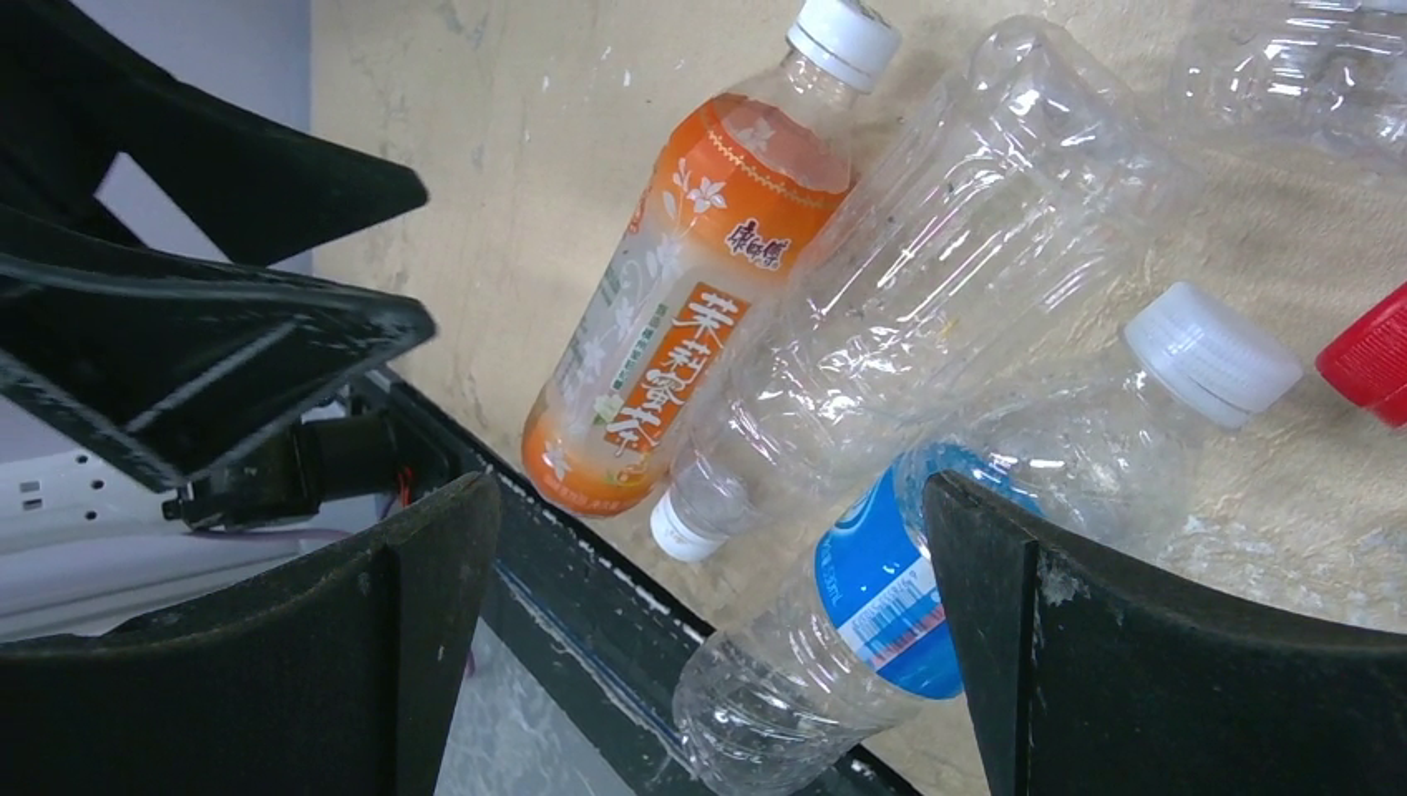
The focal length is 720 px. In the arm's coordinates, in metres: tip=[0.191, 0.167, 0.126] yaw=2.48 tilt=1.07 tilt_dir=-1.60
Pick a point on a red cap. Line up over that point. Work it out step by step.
Red cap: at (1361, 364)
Going straight down, the gripper lands at: (904, 445)
Error right in the image: about 0.094 m
Error up in the image: about 0.025 m
Image right, in the arm's axes = (cos(yaw), sin(yaw)) = (cos(2.48), sin(2.48)) = (-0.789, 0.614)
Image up, in the arm's axes = (-sin(yaw), cos(yaw)) = (-0.614, -0.789)
Move = error right * image right + error up * image up = 0.094 * (-0.789, 0.614) + 0.025 * (-0.614, -0.789) = (-0.090, 0.038) m
Target = tip + move = (0.191, 0.167) + (-0.090, 0.038) = (0.101, 0.205) m
Length of the move = sqrt((-0.090)^2 + 0.038^2) = 0.098 m
Already lined up (within 0.02 m)? 0.098 >= 0.02, so no
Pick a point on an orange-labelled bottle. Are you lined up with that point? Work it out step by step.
Orange-labelled bottle: at (754, 174)
Going straight down, the gripper lands at: (904, 445)
Error right in the image: about -0.043 m
Error up in the image: about 0.077 m
Image right, in the arm's axes = (cos(yaw), sin(yaw)) = (cos(2.48), sin(2.48)) = (-0.789, 0.614)
Image up, in the arm's axes = (-sin(yaw), cos(yaw)) = (-0.614, -0.789)
Move = error right * image right + error up * image up = -0.043 * (-0.789, 0.614) + 0.077 * (-0.614, -0.789) = (-0.013, -0.087) m
Target = tip + move = (0.191, 0.167) + (-0.013, -0.087) = (0.178, 0.080) m
Length of the move = sqrt((-0.013)^2 + (-0.087)^2) = 0.088 m
Lined up (within 0.02 m)? 0.088 >= 0.02, so no
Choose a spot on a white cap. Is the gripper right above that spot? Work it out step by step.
White cap: at (1213, 357)
Going straight down, the gripper lands at: (904, 445)
Error right in the image: about 0.072 m
Error up in the image: about 0.025 m
Image right, in the arm's axes = (cos(yaw), sin(yaw)) = (cos(2.48), sin(2.48)) = (-0.789, 0.614)
Image up, in the arm's axes = (-sin(yaw), cos(yaw)) = (-0.614, -0.789)
Move = error right * image right + error up * image up = 0.072 * (-0.789, 0.614) + 0.025 * (-0.614, -0.789) = (-0.072, 0.024) m
Target = tip + move = (0.191, 0.167) + (-0.072, 0.024) = (0.119, 0.191) m
Length of the move = sqrt((-0.072)^2 + 0.024^2) = 0.076 m
Lined up (within 0.02 m)? 0.076 >= 0.02, so no
